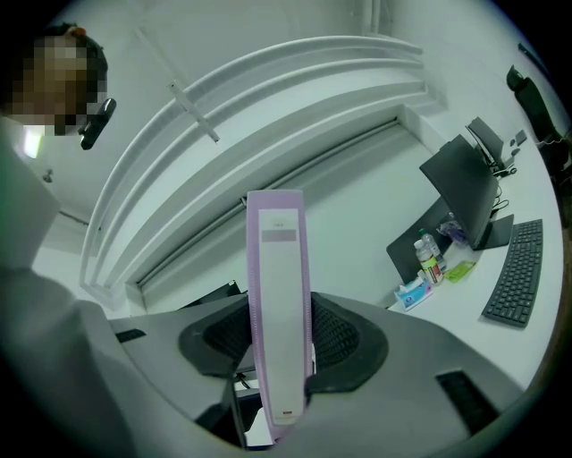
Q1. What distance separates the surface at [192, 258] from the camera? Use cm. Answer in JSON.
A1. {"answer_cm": 104.8}

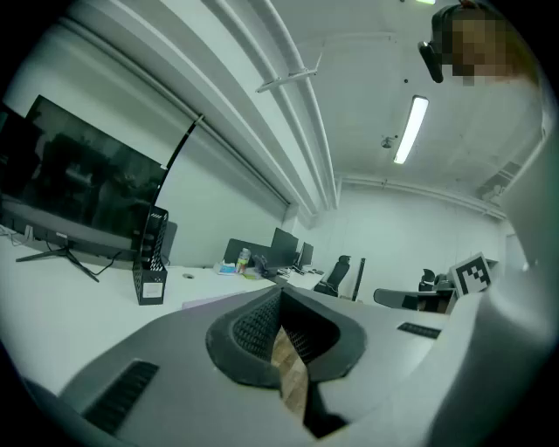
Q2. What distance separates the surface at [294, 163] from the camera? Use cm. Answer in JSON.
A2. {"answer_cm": 155.6}

